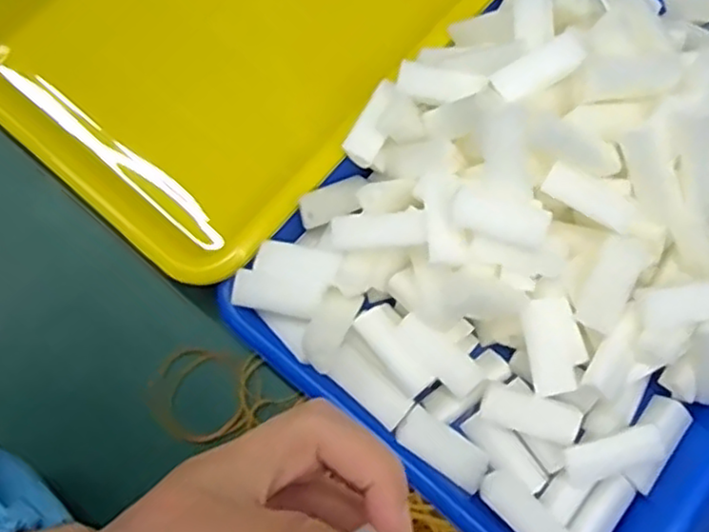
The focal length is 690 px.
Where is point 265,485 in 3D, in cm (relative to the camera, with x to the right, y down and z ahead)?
(-2.7, 6.7, 22.0)

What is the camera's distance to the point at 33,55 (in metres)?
0.462

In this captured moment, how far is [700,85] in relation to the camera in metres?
0.318

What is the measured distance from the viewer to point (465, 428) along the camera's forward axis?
0.345 meters

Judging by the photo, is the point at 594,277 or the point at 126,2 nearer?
the point at 594,277

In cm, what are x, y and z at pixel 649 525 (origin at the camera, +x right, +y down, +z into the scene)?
(13.7, 12.0, 32.1)

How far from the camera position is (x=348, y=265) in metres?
0.335

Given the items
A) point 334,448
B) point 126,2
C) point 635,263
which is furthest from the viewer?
point 126,2

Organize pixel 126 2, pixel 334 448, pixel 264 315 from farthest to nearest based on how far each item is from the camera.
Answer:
pixel 126 2, pixel 264 315, pixel 334 448

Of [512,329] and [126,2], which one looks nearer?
[512,329]

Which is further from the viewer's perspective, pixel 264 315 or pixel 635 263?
pixel 264 315

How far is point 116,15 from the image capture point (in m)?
0.478

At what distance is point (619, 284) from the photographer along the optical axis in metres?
0.319

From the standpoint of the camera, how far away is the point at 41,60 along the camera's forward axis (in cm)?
46.6

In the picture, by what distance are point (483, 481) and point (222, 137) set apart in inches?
13.92

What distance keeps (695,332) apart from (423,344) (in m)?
0.125

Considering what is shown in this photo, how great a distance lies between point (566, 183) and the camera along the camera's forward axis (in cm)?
32.0

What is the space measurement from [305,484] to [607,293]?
0.168m

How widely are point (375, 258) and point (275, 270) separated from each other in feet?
0.167

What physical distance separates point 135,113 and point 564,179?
1.135 ft

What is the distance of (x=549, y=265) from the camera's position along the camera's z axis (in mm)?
337

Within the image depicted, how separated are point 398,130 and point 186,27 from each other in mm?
242

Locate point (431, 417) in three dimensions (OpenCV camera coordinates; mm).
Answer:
(38, 73, 338)
